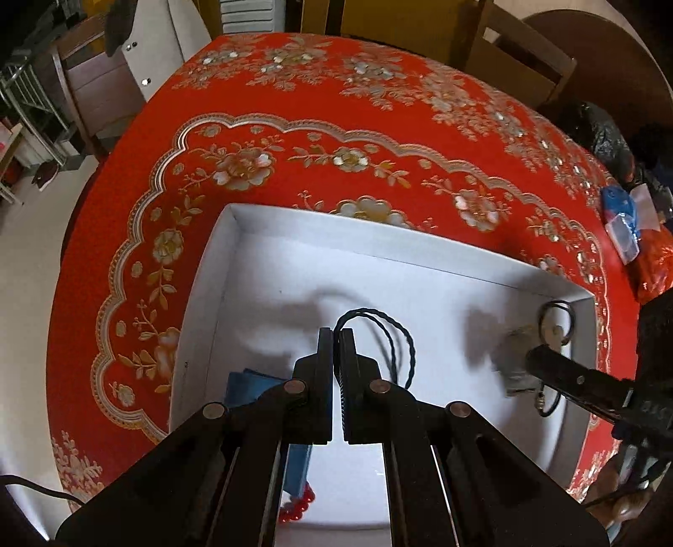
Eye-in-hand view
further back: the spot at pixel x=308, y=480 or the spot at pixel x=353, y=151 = The spot at pixel x=353, y=151.
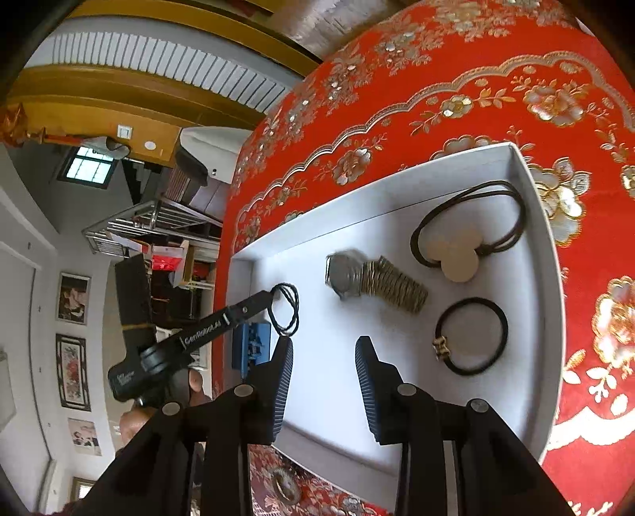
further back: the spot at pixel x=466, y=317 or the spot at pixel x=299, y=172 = The spot at pixel x=299, y=172.
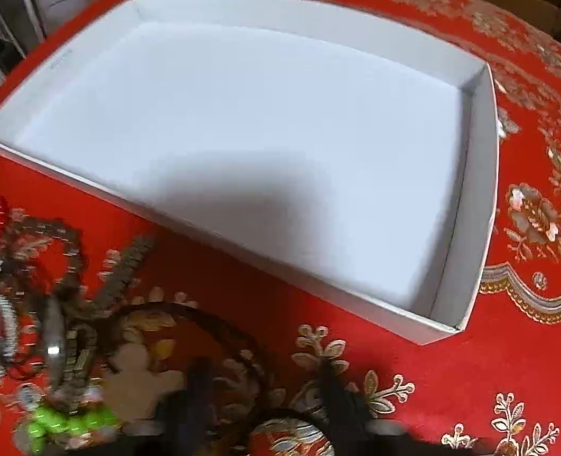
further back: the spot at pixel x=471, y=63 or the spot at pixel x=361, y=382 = The spot at pixel x=471, y=63.
